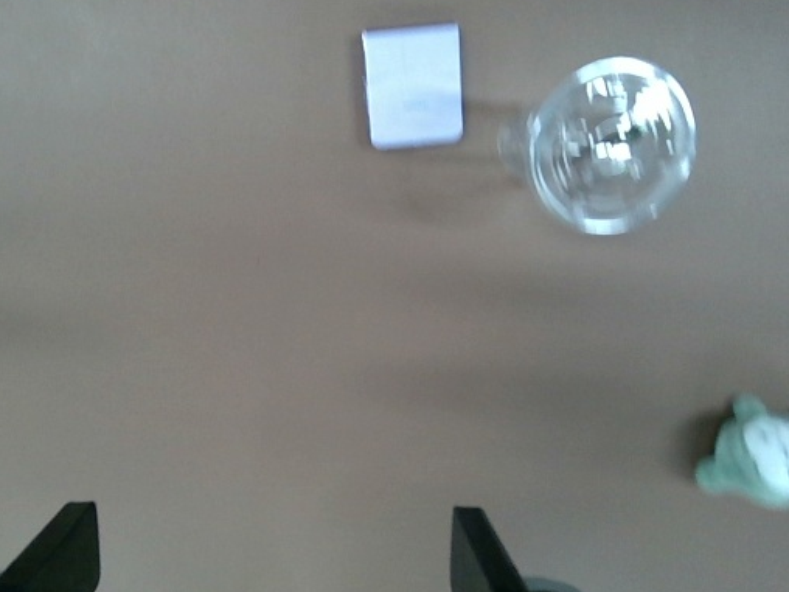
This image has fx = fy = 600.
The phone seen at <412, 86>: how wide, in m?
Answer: For the phone seen at <412, 86>, the width is 0.076 meters.
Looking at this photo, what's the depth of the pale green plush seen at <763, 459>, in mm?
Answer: The pale green plush seen at <763, 459> appears at a camera distance of 506 millimeters.
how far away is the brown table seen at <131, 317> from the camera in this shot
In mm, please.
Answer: In camera coordinates, the brown table seen at <131, 317> has a depth of 536 millimeters.
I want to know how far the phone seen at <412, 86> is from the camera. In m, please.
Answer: The phone seen at <412, 86> lies at roughly 0.470 meters from the camera.
